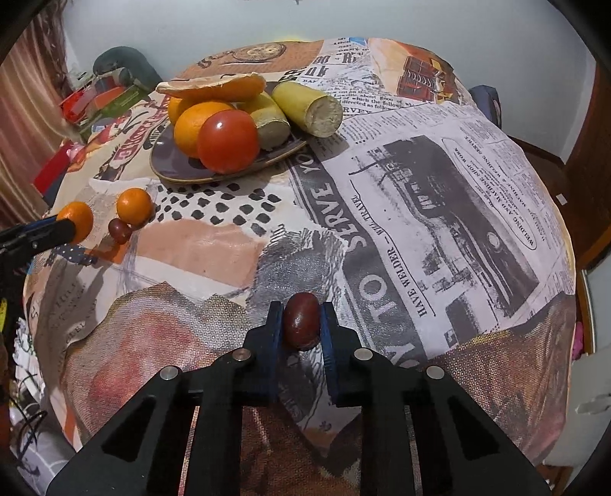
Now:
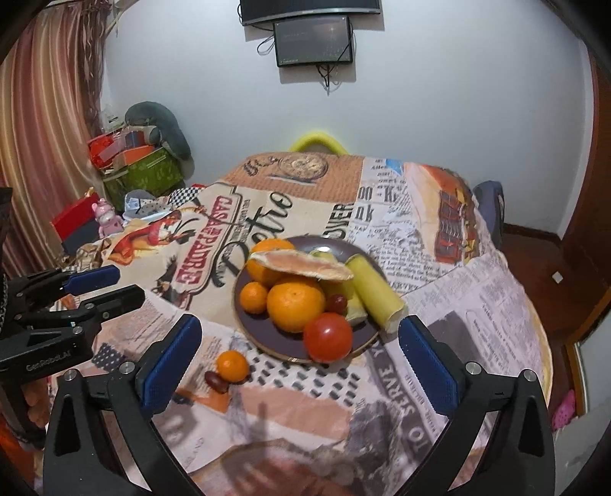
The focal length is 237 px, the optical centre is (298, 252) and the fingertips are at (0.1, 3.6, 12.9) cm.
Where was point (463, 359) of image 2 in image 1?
[444, 185]
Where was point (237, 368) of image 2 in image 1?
[133, 203]
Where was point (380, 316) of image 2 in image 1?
[300, 116]
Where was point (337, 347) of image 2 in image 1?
[234, 145]
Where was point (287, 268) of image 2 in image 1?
[189, 86]
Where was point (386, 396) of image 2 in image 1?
[321, 224]
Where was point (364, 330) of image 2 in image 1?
[290, 145]
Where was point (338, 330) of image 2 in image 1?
[234, 125]
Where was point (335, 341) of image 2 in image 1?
[229, 138]
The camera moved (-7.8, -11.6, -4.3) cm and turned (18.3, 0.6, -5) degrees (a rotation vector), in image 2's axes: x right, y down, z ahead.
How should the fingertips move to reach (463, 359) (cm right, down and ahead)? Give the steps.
Same point in image 1: (444, 185)
Lens distortion: too large to triangulate
Depth: about 20.7 cm
Right of the camera: about 19.4 cm
Down from the camera: about 12.5 cm
From the fingertips = (right, down, depth) - fingertips = (19.4, 12.5, 20.7) - (0.1, 3.6, 12.9) = (19.3, 8.9, 7.8) cm
Between the fingers? no
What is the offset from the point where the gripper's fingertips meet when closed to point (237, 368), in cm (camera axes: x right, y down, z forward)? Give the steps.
Same point in image 1: (133, 203)
Lens distortion: too large to triangulate
Depth: about 20.9 cm
Right of the camera: about -6.1 cm
Down from the camera: about 11.5 cm
From the fingertips = (right, down, depth) - fingertips = (-6.1, 11.5, 20.9) - (0.1, 3.6, 12.9) = (-6.2, 7.9, 8.0) cm
Between the fingers? no
